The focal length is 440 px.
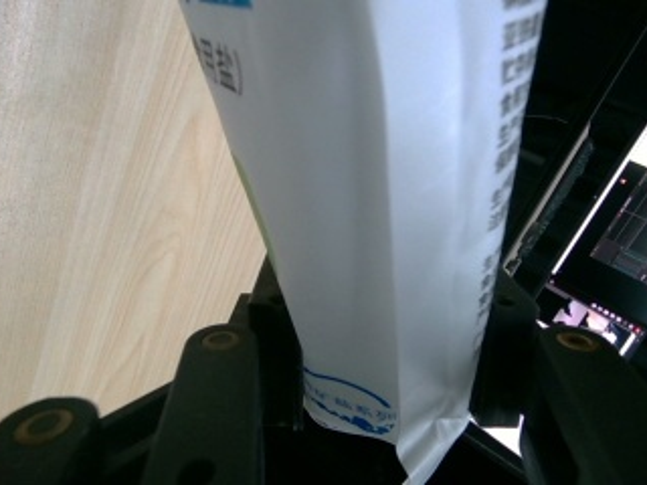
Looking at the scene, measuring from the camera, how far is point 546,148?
147.2 centimetres

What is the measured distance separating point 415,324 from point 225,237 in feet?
0.879

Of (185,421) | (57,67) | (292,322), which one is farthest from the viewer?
(57,67)

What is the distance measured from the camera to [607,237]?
4.825 ft

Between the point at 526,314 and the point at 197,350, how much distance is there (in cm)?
5.8

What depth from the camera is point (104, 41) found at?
0.608ft

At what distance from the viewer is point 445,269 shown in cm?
6.4

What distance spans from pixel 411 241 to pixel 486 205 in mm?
12

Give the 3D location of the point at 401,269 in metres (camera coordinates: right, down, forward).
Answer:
(0.011, 0.004, 0.061)

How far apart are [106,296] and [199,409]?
23.2cm

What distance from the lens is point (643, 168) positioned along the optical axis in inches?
52.92

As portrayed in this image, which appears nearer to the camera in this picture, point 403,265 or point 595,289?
point 403,265

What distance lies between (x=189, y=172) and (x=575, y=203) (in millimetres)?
1554

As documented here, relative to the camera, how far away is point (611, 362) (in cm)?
6.5

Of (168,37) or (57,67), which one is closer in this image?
(57,67)

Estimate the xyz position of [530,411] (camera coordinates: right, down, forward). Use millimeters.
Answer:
(36, 29, 74)

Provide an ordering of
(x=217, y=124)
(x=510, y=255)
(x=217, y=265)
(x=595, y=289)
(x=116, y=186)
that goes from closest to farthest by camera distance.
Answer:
1. (x=116, y=186)
2. (x=217, y=124)
3. (x=217, y=265)
4. (x=510, y=255)
5. (x=595, y=289)

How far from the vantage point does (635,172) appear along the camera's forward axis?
4.459 ft

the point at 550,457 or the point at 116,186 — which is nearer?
the point at 550,457

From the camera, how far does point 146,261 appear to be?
0.888ft

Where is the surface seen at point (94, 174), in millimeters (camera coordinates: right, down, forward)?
(-110, -33, 213)

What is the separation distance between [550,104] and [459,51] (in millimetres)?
1682

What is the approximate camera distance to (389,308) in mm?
65
